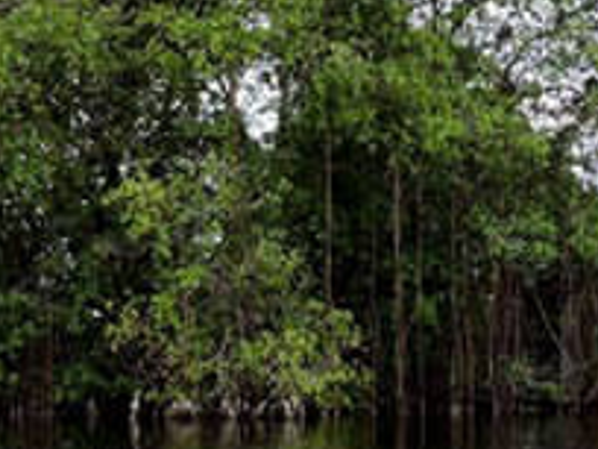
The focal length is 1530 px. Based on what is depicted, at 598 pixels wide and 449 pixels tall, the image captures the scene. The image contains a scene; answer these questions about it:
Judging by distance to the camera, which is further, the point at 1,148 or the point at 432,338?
the point at 432,338

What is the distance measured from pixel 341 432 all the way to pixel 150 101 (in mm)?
16049

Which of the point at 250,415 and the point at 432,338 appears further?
the point at 432,338

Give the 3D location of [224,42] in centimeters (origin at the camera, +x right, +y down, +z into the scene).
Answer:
(-244, -587, 5019)

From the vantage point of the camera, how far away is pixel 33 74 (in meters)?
52.9

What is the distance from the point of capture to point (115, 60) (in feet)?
176

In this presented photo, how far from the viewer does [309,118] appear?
183 feet

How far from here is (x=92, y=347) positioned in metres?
57.0

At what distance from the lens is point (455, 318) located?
59.2 metres

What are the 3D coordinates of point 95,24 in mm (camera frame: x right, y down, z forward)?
(-6826, -6649, 51678)

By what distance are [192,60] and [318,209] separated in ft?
34.2

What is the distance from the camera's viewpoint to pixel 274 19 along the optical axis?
50.8 m

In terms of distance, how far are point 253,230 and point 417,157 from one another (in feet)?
28.5

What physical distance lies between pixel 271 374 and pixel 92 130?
12.2 metres

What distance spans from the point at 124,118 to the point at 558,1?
17.0m

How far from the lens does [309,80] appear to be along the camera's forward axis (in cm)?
5368

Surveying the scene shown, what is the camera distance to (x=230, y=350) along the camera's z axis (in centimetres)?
5137

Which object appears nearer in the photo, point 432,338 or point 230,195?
point 230,195

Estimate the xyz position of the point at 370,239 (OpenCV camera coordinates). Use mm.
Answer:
(2835, 595, 61104)

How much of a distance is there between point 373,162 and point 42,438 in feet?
69.1

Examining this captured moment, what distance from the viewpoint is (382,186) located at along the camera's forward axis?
200ft
